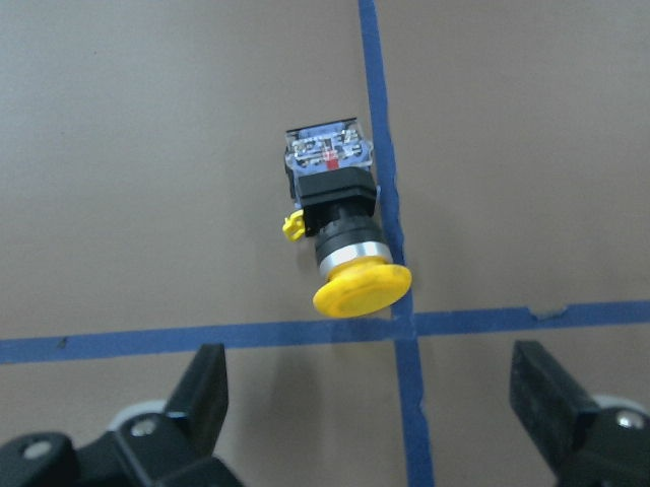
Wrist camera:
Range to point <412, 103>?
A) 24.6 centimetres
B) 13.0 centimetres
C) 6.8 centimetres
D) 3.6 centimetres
A) 24.6 centimetres

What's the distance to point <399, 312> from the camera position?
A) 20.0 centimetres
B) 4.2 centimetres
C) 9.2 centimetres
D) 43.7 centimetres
A) 20.0 centimetres

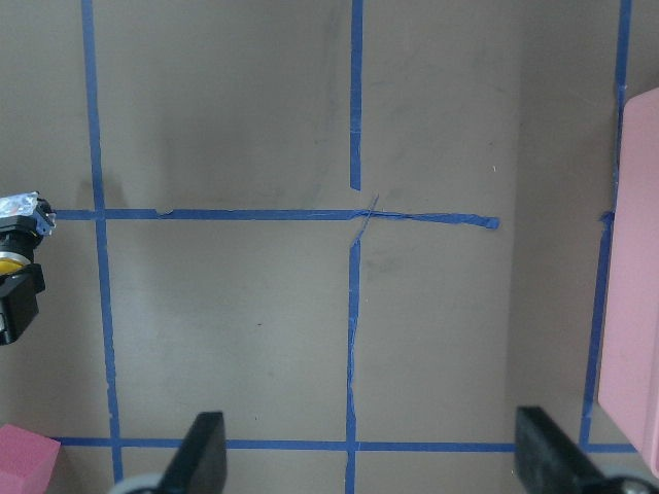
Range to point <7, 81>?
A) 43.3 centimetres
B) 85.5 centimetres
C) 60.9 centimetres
A) 43.3 centimetres

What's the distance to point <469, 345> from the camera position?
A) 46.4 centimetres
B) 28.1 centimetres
A) 46.4 centimetres

